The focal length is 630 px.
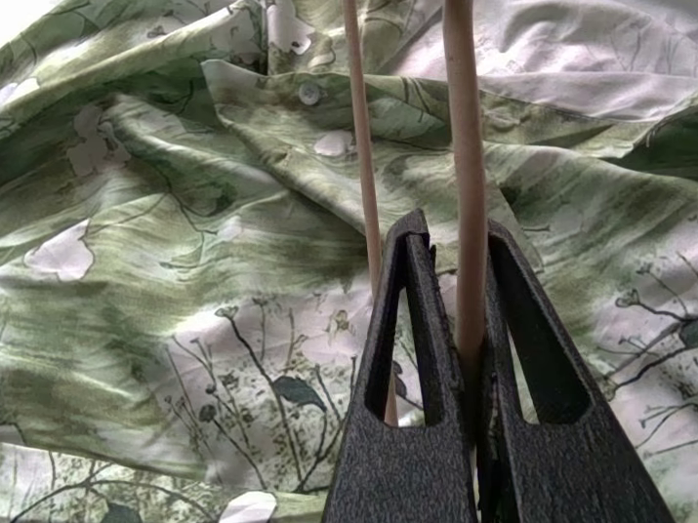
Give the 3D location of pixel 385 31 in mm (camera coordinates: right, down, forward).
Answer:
(21, -132, 361)

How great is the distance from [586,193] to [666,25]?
0.396ft

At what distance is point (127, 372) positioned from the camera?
0.297 metres

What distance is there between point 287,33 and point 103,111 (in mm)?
111

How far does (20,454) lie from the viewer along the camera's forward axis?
11.36 inches

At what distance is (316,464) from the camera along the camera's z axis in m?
0.265

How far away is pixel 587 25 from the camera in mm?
330

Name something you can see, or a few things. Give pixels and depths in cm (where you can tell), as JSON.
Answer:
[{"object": "hanger", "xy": [465, 147]}, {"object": "shirt", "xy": [164, 293], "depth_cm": 30.7}]

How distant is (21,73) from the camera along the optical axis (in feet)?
1.385

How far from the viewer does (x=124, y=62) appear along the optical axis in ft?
1.157

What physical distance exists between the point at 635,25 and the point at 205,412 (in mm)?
288

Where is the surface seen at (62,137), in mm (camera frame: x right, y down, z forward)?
(-161, -70, 370)

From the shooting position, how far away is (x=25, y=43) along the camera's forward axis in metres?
0.427

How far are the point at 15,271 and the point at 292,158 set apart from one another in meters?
0.149

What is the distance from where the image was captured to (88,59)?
40.9 centimetres
